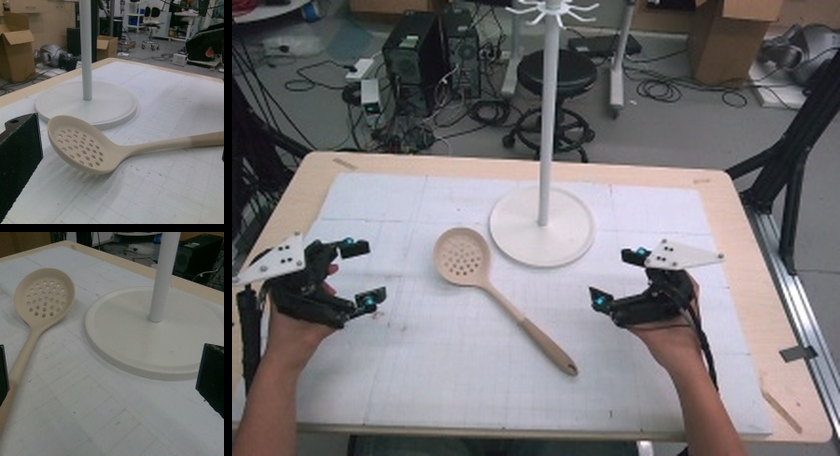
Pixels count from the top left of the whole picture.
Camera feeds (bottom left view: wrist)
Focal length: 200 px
Q1. Does the spoon at (41, 311) sit beyond the 10 cm mark from the camera?
A1. Yes

Q2. From the camera, how far is the surface at (114, 336)? Answer in a sentence.
A2. I'd estimate 28 cm.

Q3. What's the depth of the surface at (53, 250) in this frame? Answer in a sentence.
A3. I'd estimate 60 cm.

Q4. what is distance of the surface at (53, 348) to the camera
Tell me briefly.
A4. Approximately 27 cm.

Q5. Ranking the surface at (65, 424) and the surface at (214, 367) by distance from the camera, which comes out farther? Answer in a sentence.
A5. That's the surface at (65, 424).

Q6. Has the surface at (142, 260) got more than 420 cm of space between it and the camera?
A6. No

Q7. Report the depth value at the surface at (6, 277). Tell me briefly.
A7. Maybe 45 cm.

Q8. How far apart, point to point, are the spoon at (41, 311) and the surface at (53, 250)? Tell me briefly.
A8. Straight line: 37 cm.

